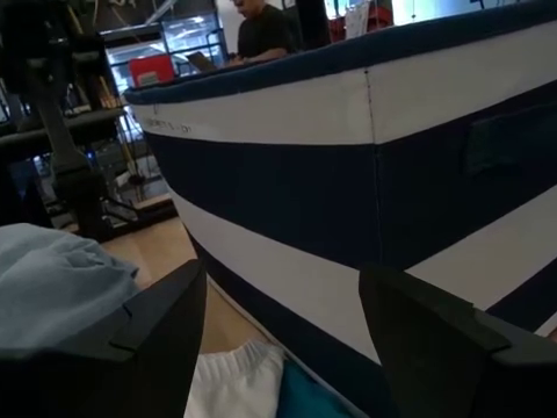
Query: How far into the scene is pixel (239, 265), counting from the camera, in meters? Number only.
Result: 0.310
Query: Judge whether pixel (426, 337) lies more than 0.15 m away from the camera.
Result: No
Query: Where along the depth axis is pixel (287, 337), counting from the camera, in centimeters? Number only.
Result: 30.7
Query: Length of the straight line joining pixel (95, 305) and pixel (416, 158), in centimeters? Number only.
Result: 30.7
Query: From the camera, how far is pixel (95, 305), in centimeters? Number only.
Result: 33.4
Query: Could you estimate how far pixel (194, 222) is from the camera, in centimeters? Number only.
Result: 35.3
